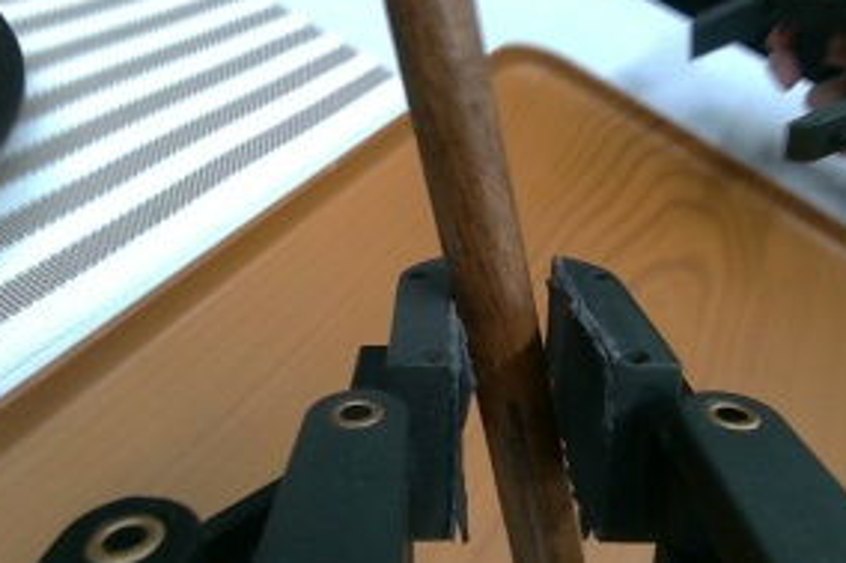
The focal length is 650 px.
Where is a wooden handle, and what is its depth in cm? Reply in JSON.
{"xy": [430, 10], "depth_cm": 8.4}
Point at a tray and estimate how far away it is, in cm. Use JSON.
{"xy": [796, 317], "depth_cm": 30.0}
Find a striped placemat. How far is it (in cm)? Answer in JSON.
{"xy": [198, 99], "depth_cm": 27.7}
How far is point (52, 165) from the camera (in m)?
0.229
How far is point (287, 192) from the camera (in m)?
0.257
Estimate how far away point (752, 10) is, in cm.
35.0
